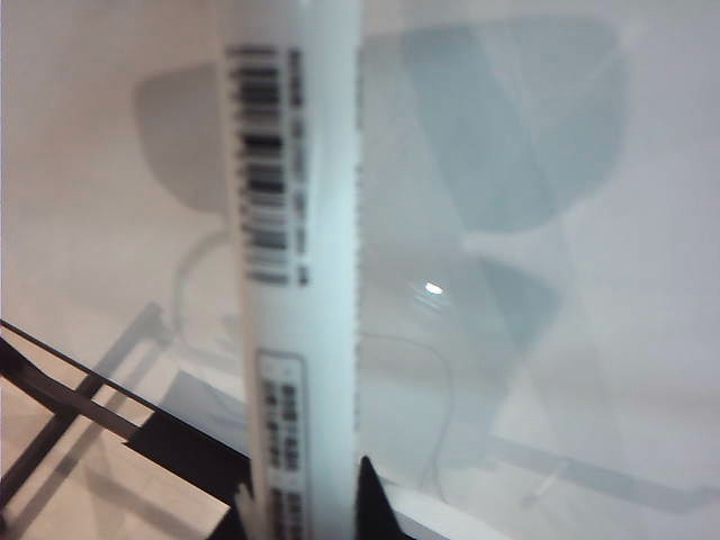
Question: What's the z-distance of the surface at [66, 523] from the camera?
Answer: 1005 mm

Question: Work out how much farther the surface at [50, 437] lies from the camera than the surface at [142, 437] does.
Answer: 577 mm

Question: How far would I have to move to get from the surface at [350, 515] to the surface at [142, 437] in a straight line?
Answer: 406 mm

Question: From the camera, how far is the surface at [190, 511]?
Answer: 1015 mm

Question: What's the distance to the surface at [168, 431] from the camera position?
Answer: 428 mm

